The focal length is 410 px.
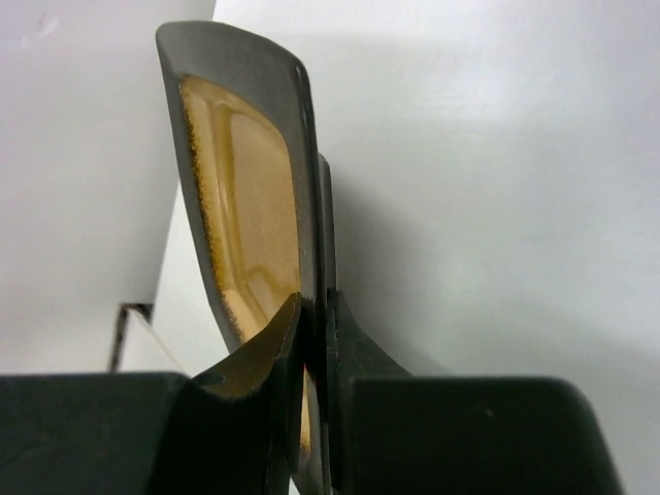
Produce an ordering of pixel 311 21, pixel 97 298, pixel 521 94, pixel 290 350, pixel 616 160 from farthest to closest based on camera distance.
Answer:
pixel 97 298 > pixel 311 21 > pixel 521 94 > pixel 616 160 > pixel 290 350

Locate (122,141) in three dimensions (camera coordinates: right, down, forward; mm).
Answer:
(-202, -105, 389)

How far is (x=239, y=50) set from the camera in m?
0.134

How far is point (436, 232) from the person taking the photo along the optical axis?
174 millimetres

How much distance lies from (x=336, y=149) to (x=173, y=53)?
0.095 m

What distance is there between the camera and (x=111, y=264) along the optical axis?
0.420 metres

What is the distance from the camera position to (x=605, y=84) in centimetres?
13.2

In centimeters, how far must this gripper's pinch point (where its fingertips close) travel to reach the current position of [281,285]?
4.4

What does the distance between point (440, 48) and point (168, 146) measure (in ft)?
1.048

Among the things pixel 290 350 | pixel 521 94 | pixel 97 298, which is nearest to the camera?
pixel 290 350

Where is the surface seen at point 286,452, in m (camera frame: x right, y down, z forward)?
(-0.007, 0.032, 0.064)

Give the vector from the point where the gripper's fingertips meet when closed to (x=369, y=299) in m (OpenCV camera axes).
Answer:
(0.023, 0.005, 0.049)

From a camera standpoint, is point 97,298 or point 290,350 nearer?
point 290,350

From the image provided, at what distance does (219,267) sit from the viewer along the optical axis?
0.870 ft

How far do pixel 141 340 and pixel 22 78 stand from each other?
0.253 m

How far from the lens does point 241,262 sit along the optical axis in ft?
0.805

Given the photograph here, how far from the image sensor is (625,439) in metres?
0.119

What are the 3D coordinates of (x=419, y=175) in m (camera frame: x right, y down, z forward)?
(0.039, -0.034, 0.184)

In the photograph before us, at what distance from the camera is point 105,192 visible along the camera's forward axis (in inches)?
15.55

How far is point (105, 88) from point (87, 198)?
0.104m

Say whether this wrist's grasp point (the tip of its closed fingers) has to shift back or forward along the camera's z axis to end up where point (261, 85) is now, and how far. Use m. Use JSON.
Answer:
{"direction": "back", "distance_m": 0.020}

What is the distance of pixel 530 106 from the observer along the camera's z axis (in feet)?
0.491

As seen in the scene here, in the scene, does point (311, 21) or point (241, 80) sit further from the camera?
point (311, 21)

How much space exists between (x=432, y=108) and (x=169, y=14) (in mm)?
320

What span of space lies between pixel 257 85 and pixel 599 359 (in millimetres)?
139

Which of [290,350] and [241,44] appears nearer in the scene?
[290,350]

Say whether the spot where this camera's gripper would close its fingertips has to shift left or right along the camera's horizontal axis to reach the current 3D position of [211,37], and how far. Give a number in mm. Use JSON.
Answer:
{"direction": "left", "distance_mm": 40}
